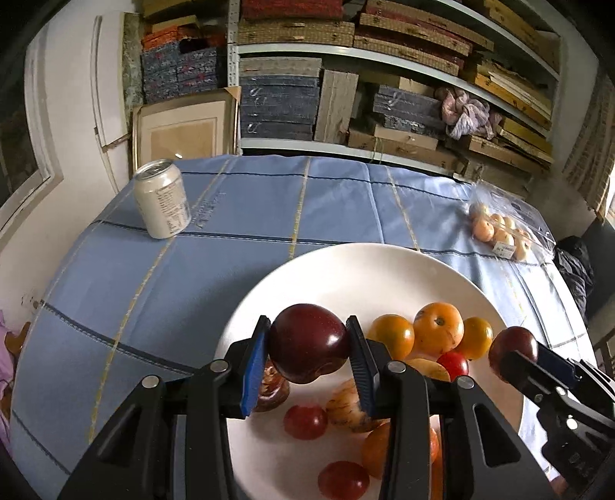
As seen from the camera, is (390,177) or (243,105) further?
(243,105)

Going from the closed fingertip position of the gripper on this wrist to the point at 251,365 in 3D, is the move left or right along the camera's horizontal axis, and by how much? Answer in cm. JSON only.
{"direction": "left", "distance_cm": 2.0}

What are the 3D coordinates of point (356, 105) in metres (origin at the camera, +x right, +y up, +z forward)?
(0.252, 0.837, 1.045)

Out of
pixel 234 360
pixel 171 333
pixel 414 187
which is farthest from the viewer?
pixel 414 187

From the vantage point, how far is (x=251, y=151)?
3.742ft

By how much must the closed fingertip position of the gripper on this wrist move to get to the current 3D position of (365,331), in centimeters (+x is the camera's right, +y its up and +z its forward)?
(4.9, -2.5, 6.3)

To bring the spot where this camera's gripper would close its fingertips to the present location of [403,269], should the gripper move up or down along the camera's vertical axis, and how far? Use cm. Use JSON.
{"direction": "up", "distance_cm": 2.7}

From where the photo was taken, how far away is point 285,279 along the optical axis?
0.193m

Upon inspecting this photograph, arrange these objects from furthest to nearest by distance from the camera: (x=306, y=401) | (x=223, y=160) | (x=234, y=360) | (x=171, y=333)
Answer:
(x=223, y=160) → (x=171, y=333) → (x=306, y=401) → (x=234, y=360)

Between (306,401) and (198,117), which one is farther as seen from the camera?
(198,117)

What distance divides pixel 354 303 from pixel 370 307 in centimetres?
1.5

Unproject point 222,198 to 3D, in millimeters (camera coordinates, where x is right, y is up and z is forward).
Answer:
(-130, 96, 332)

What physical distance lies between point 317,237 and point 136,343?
232mm

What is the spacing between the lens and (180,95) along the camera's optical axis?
0.893 meters

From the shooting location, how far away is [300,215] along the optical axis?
313mm

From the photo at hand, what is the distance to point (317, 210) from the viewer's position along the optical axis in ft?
1.061

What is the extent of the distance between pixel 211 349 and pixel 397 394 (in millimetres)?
161

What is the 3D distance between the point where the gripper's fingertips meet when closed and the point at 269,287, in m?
0.063

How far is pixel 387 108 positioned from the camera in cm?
91.9

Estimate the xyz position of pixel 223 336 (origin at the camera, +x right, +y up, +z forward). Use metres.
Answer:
(-0.058, -0.051, 0.148)

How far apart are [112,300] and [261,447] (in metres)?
0.214

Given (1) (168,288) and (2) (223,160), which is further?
(2) (223,160)

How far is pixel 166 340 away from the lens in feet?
0.577

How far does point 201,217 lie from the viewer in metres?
0.298

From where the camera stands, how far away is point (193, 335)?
7.24 inches

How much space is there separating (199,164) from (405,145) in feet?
3.346

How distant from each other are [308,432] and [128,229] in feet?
1.104
